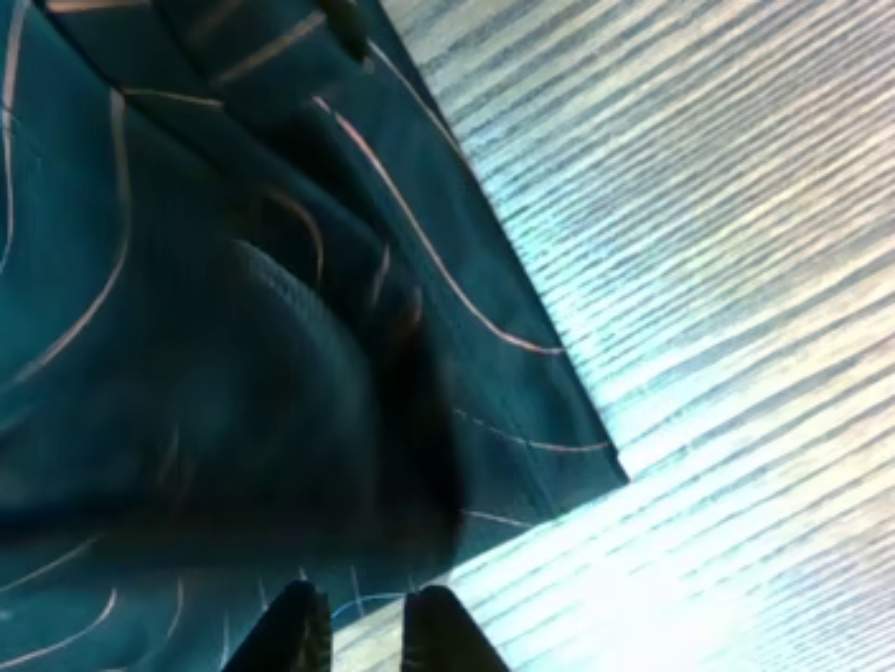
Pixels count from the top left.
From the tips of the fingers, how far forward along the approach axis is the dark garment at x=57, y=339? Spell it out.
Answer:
Sixty-four millimetres.
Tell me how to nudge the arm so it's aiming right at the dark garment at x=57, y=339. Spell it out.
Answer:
Fifty-seven millimetres left, six millimetres up.
